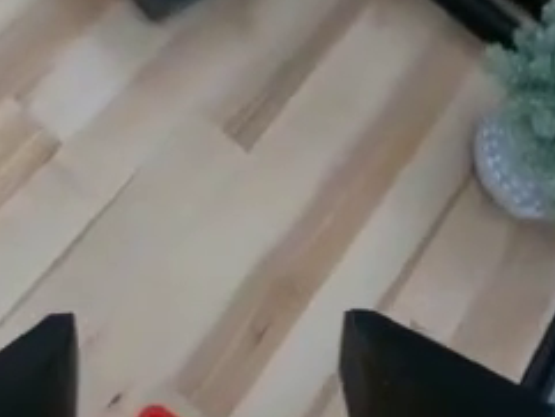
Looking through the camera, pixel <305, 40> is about 54.9 cm away.
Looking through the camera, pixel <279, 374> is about 45.1 cm away.
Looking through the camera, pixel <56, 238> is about 42.2 cm away.
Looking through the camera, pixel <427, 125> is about 56.6 cm away.
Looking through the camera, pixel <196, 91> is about 49.6 cm away.
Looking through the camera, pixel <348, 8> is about 57.6 cm away.
